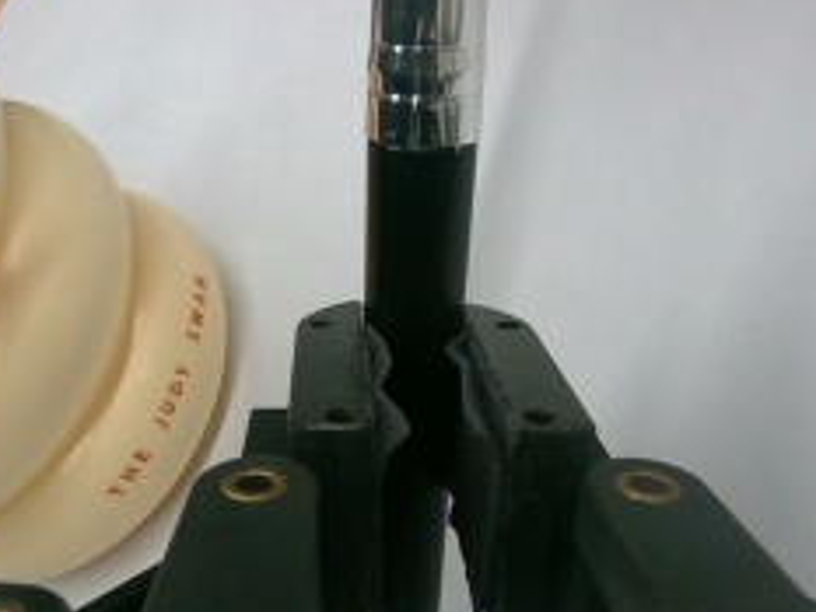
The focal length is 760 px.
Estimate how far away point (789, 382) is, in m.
0.121
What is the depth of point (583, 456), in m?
0.081
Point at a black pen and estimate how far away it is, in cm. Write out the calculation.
Location: (400, 316)
Edge pixels: (364, 314), (458, 319)
Apparent span = √((458 - 364)² + (319 - 314)²) = 94 px
Real span ≈ 1.3 cm
Distance from the camera = focal length × real span / apparent span = 760 × 1.3 / 94 = 10.5 cm
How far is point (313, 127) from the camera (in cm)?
20.4
